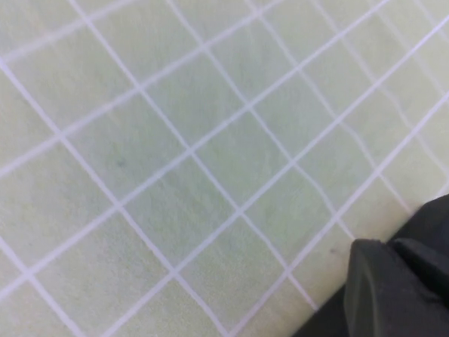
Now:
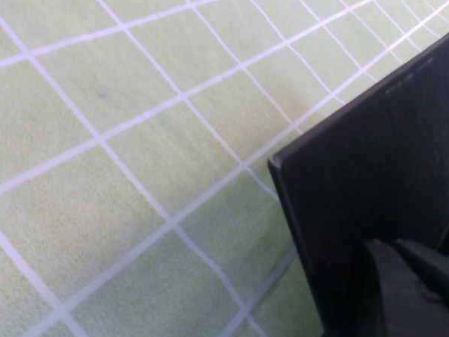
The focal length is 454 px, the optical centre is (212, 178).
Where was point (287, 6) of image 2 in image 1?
[304, 26]
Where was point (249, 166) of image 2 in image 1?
[246, 212]
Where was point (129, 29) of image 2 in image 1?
[145, 90]
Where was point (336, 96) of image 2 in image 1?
[343, 122]
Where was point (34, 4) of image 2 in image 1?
[62, 82]
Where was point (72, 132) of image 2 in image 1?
[94, 203]
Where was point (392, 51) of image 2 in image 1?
[415, 56]
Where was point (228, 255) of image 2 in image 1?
[219, 298]
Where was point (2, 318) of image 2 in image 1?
out of view
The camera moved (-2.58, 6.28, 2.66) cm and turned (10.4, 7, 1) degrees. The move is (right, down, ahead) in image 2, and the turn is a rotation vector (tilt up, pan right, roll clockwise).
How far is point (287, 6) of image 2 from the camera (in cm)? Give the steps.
Same point in image 1: (304, 26)
Lens distortion: small
Corrected for the turn = (304, 26) rotated by (-10.4, -7, -1) degrees = (243, 114)
Parallax in y = 114 - 6 = 108 px
Pixels from centre = 114 - 178 = -64 px
Depth = (focal length * move down - pixels from centre * move ahead) / parallax = (454 * 6.28 - (-64) * 2.66) / 108 = (2851.12 - (-170.24)) / 108 = 3021.36 / 108 = 28.0 cm
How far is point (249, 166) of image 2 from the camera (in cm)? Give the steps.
Same point in image 1: (246, 212)
Lens distortion: small
Corrected for the turn = (246, 212) rotated by (-10.4, -7, -1) degrees = (192, 297)
Parallax in y = 297 - 166 = 131 px
Pixels from centre = 297 - 178 = 119 px
Depth = (focal length * move down - pixels from centre * move ahead) / parallax = (454 * 6.28 - 119 * 2.66) / 131 = (2851.12 - 316.54) / 131 = 2534.58 / 131 = 19.3 cm
